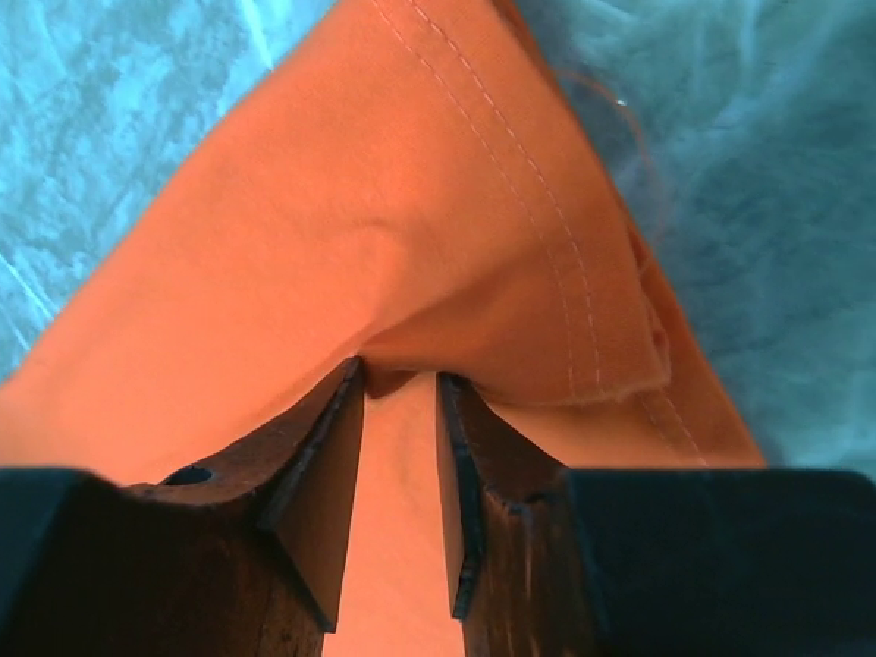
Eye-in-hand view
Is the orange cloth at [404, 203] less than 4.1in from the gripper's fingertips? yes
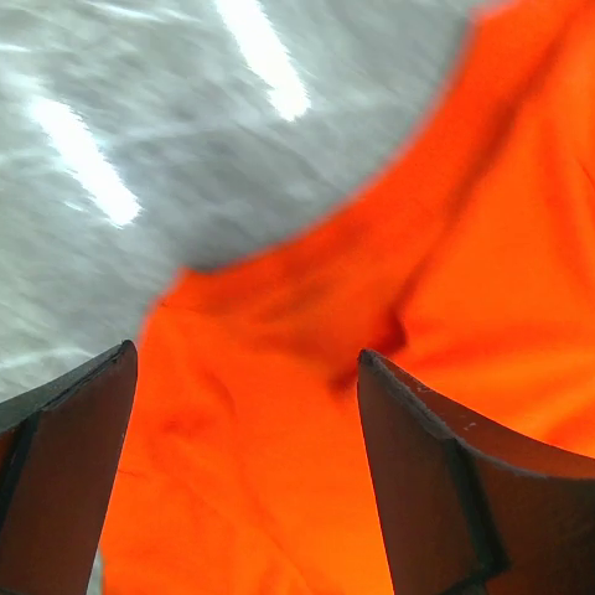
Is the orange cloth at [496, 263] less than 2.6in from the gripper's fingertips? no
